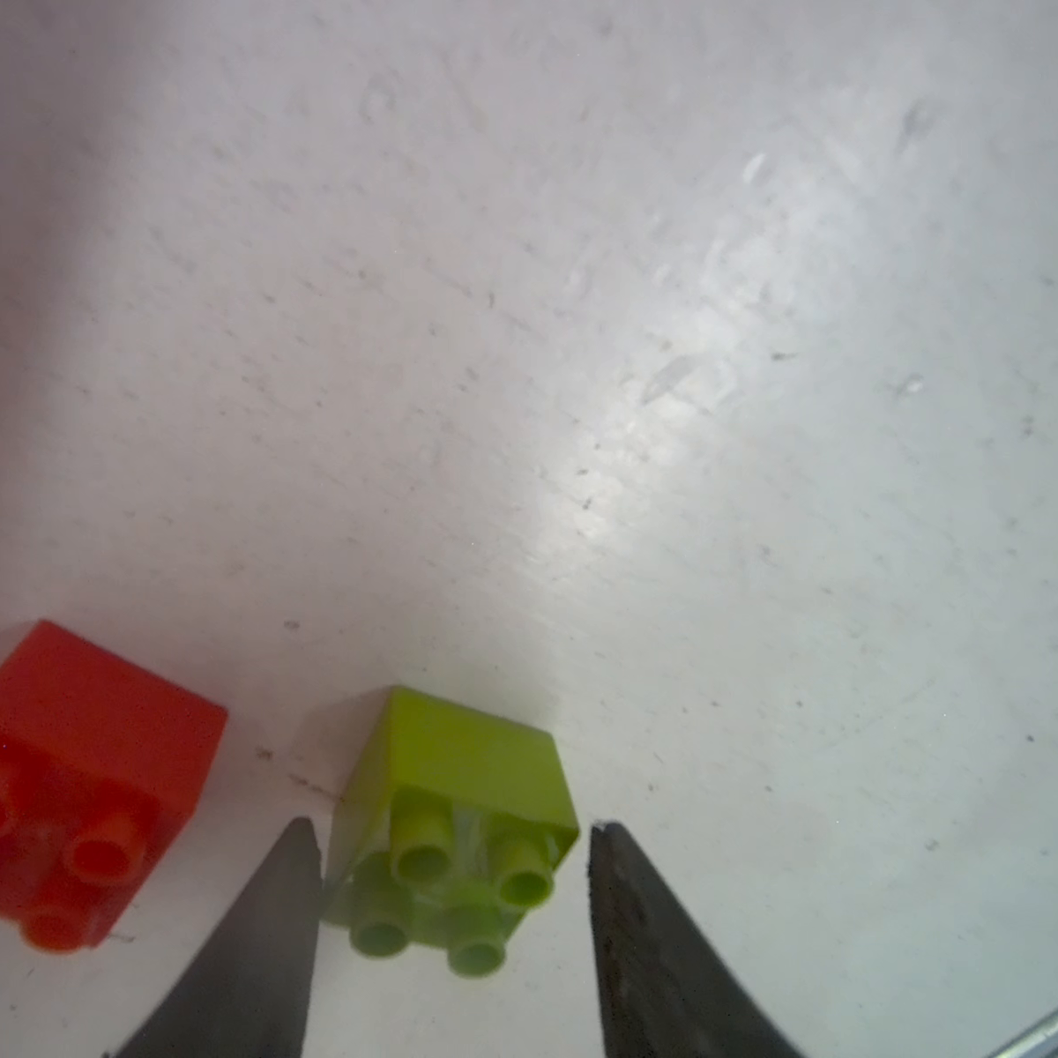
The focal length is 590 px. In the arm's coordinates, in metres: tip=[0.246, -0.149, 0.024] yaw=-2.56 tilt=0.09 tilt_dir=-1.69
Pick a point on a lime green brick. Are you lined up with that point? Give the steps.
Lime green brick: at (455, 835)
Where the gripper would land: (447, 856)
Offset right in the image ≈ 0.001 m
Offset up in the image ≈ 0.010 m
Image right, in the arm's axes = (cos(yaw), sin(yaw)) = (cos(-2.56), sin(-2.56)) = (-0.836, -0.549)
Image up, in the arm's axes = (-sin(yaw), cos(yaw)) = (0.549, -0.836)
Move = offset right × image right + offset up × image up = 0.001 × (-0.836, -0.549) + 0.010 × (0.549, -0.836) = (0.005, -0.009) m
New position = tip + move = (0.246, -0.149) + (0.005, -0.009) = (0.251, -0.158) m
Distance to move = √(0.005² + (-0.009)²) = 0.010 m
Lined up (within 0.02 m)? 0.010 < 0.02, so yes
